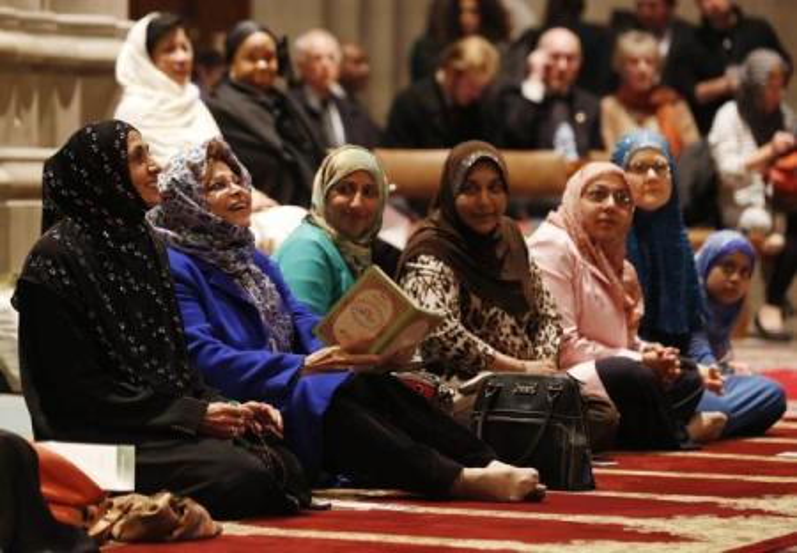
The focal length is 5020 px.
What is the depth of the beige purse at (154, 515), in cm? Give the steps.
Edges: (86, 526), (219, 523)
Real size ≈ 33.5 cm
Size in the image = sqrt((219 - 86)^2 + (526 - 523)^2) = 133 px
Depth = focal length * real size / size in the image = 5020 * 33.5 / 133 = 1264.4 cm
